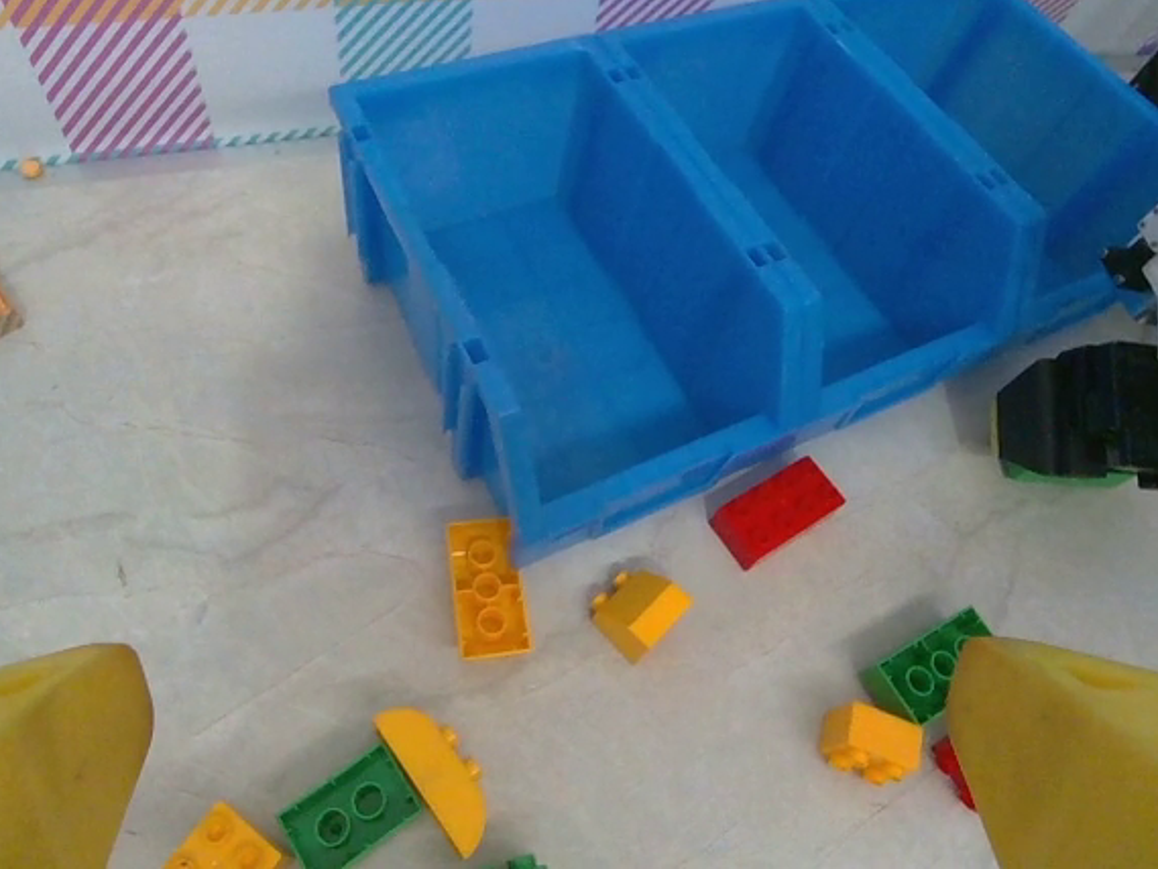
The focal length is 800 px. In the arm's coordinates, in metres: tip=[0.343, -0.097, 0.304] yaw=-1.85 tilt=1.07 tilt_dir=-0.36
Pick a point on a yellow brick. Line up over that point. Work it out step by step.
Yellow brick: at (487, 587)
Where the gripper would land: (449, 864)
Error right in the image ≈ 0.010 m
Error up in the image ≈ 0.110 m
Image right, in the arm's axes = (cos(yaw), sin(yaw)) = (cos(-1.85), sin(-1.85)) = (-0.276, -0.961)
Image up, in the arm's axes = (-sin(yaw), cos(yaw)) = (0.961, -0.276)
Move = error right × image right + error up × image up = 0.010 × (-0.276, -0.961) + 0.110 × (0.961, -0.276) = (0.103, -0.040) m
Goal = tip + move = (0.343, -0.097) + (0.103, -0.040) = (0.446, -0.137) m
Distance to move = √(0.103² + (-0.040)²) = 0.110 m
Lined up before the move (within 0.02 m)? 0.110 ≥ 0.02, so no
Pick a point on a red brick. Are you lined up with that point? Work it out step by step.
Red brick: at (776, 509)
Where the gripper would land: (449, 864)
Error right in the image ≈ 0.156 m
Error up in the image ≈ 0.154 m
Image right, in the arm's axes = (cos(yaw), sin(yaw)) = (cos(-1.85), sin(-1.85)) = (-0.276, -0.961)
Image up, in the arm's axes = (-sin(yaw), cos(yaw)) = (0.961, -0.276)
Move = error right × image right + error up × image up = 0.156 × (-0.276, -0.961) + 0.154 × (0.961, -0.276) = (0.105, -0.192) m
Goal = tip + move = (0.343, -0.097) + (0.105, -0.192) = (0.448, -0.289) m
Distance to move = √(0.105² + (-0.192)²) = 0.219 m
Lined up (within 0.02 m)? 0.219 ≥ 0.02, so no
